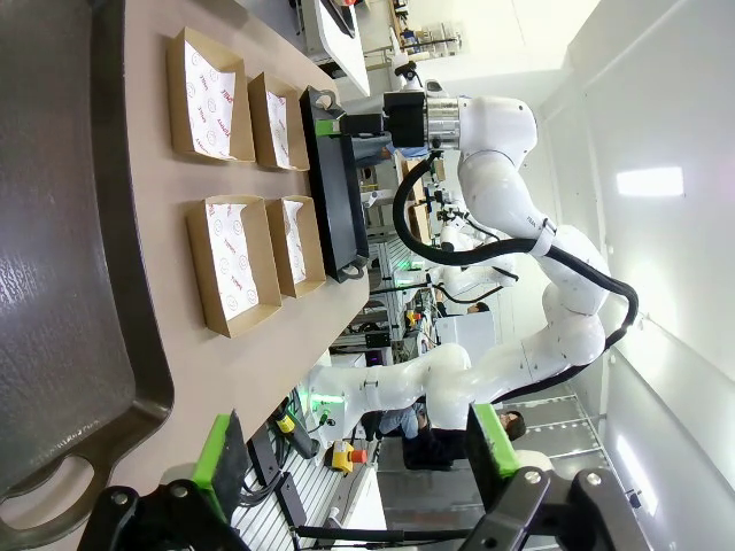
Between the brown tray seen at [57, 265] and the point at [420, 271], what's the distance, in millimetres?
approx. 2634mm

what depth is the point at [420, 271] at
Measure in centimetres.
approx. 280.1cm

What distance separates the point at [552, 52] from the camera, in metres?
approx. 3.639m

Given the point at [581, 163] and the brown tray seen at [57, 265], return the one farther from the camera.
the point at [581, 163]

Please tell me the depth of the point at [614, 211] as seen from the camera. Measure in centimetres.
approx. 323.9cm

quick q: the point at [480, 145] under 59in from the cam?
yes

